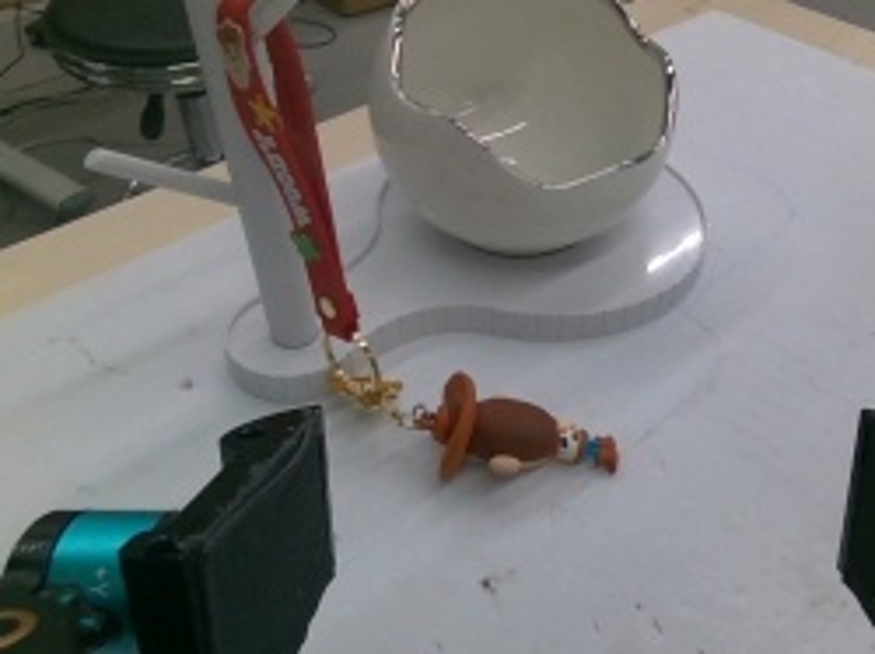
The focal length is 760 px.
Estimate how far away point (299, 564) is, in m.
0.090
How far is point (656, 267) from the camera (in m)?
0.360
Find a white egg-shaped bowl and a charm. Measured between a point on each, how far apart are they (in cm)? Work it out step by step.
White egg-shaped bowl: pixel (523, 85), depth ≈ 38.4 cm
Charm: pixel (502, 428), depth ≈ 27.6 cm
Offset across the image ≈ 17.3 cm
Depth offset = 38.4 − 27.6 = 10.8 cm
Distance = √(offset across the image² + depth offset²) = √(17.3² + 10.8²) = 20.4 cm
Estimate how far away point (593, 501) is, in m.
0.286
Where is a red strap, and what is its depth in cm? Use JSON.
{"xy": [274, 117], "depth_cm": 21.9}
